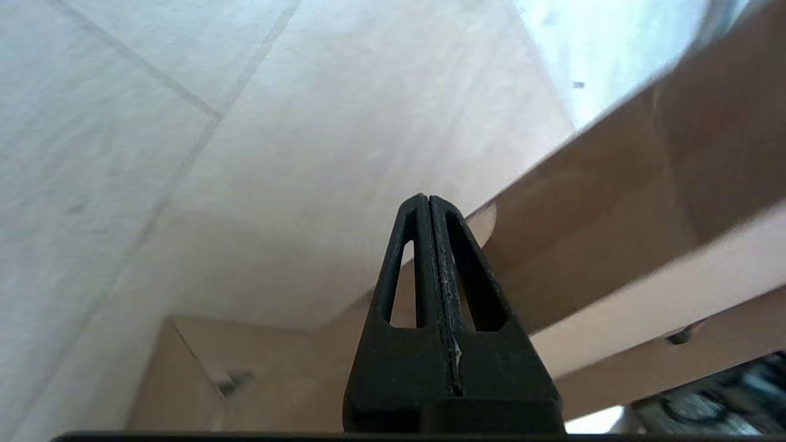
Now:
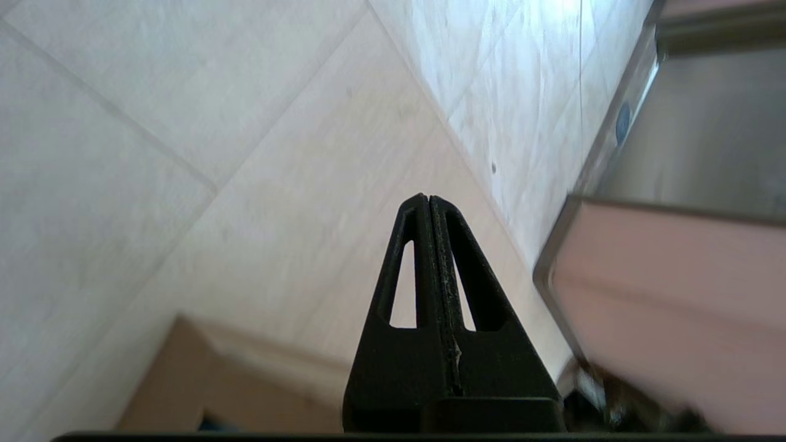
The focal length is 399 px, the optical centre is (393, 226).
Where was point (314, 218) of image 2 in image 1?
[357, 154]
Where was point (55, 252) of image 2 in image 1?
out of view
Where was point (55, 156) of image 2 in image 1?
out of view
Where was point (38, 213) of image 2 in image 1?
out of view
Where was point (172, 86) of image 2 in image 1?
out of view
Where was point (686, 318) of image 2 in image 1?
out of view
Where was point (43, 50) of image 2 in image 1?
out of view
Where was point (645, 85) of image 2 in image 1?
out of view
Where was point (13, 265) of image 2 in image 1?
out of view
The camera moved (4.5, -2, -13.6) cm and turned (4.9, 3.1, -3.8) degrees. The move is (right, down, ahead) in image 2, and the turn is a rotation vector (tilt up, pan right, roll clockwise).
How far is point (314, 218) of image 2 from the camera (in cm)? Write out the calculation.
Match in image 1: (357, 154)
Lens distortion: small
Corrected for the turn = (357, 154) rotated by (-4.9, -3.1, 3.8) degrees = (339, 186)
Shift in y = 186 - 218 = -32 px
Pixels from centre = 186 - 226 = -40 px
Depth = (focal length · move down - pixels from centre · move ahead) / shift = (399 · (-2) - (-40) · (-13.6)) / (-32) = (-798 - 544) / (-32) = -1342 / (-32) = 41.9 cm
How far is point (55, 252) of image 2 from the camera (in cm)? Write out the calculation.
Match in image 1: out of view, so can't triangulate
Depth by eye ≈ 28.7 cm
